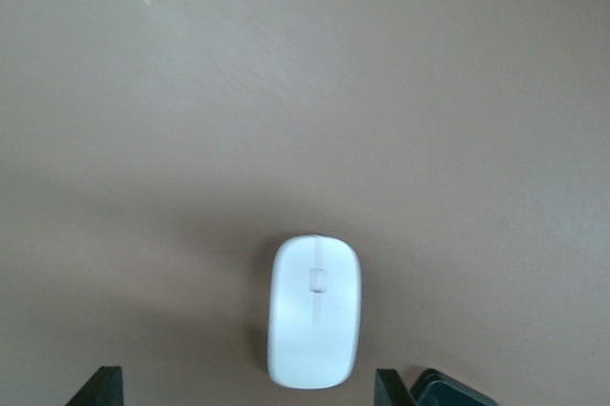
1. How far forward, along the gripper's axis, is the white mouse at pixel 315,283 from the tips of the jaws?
approximately 123 mm
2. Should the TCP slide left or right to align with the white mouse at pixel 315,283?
right
